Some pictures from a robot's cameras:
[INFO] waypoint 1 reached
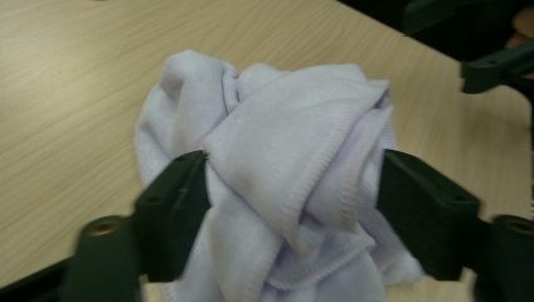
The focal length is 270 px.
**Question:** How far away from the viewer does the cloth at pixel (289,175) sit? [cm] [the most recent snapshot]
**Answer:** 9.6 cm

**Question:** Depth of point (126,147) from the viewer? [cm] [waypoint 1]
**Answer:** 21.2 cm

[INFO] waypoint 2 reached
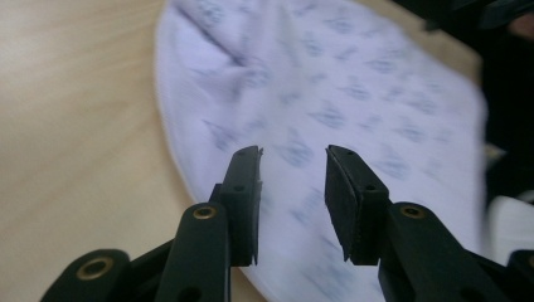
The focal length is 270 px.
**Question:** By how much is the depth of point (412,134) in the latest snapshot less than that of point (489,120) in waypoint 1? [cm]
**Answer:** 7.5 cm

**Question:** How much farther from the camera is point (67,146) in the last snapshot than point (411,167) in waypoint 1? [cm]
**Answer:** 6.3 cm

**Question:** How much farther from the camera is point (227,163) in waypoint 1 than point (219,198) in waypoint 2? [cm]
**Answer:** 6.1 cm

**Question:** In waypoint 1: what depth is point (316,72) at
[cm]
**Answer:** 17.0 cm

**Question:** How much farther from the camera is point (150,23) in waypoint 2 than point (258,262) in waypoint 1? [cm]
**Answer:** 12.3 cm

